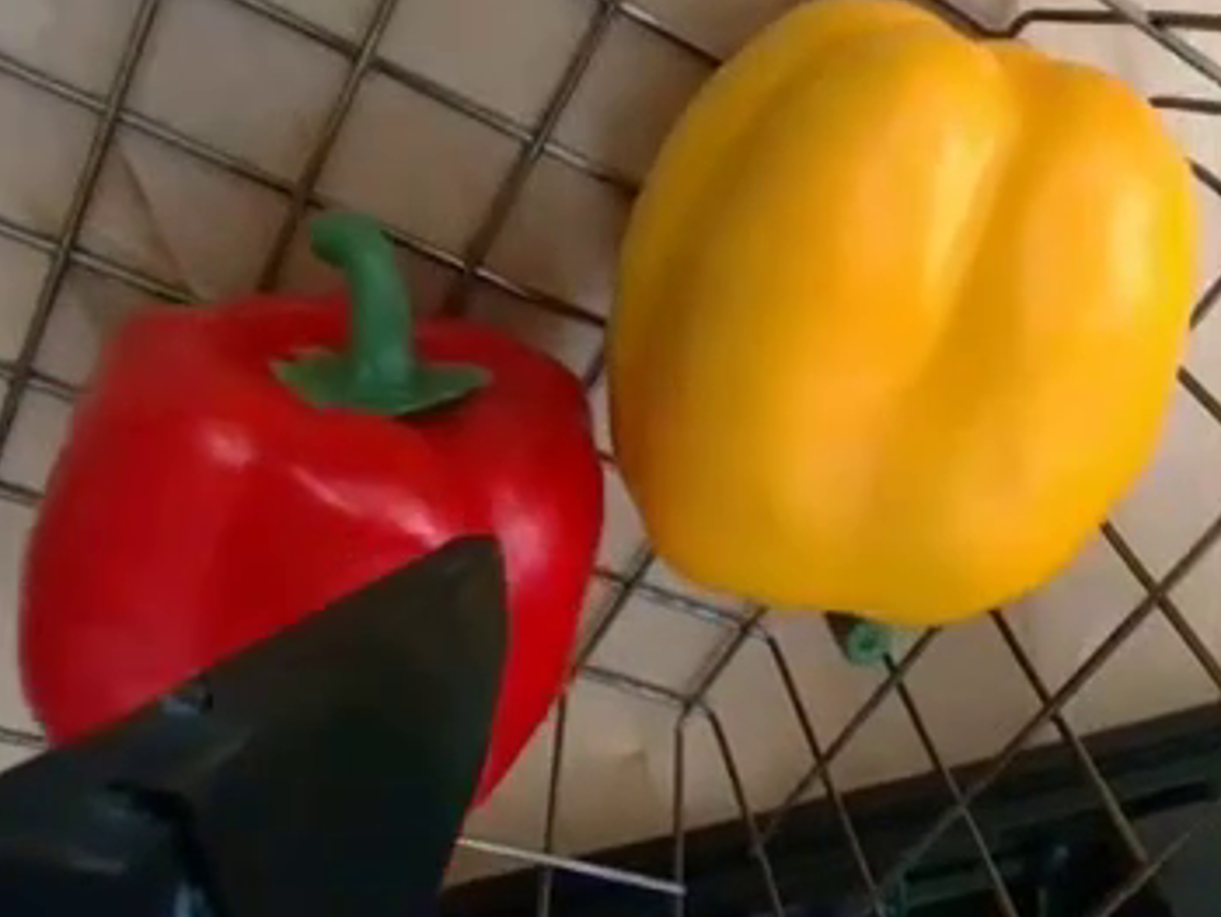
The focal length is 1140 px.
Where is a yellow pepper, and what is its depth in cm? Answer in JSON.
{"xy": [901, 308], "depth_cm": 13.2}
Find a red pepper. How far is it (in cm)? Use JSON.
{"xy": [301, 514], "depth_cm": 12.9}
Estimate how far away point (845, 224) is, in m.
0.130
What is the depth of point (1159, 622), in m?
0.266
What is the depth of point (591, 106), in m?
0.180
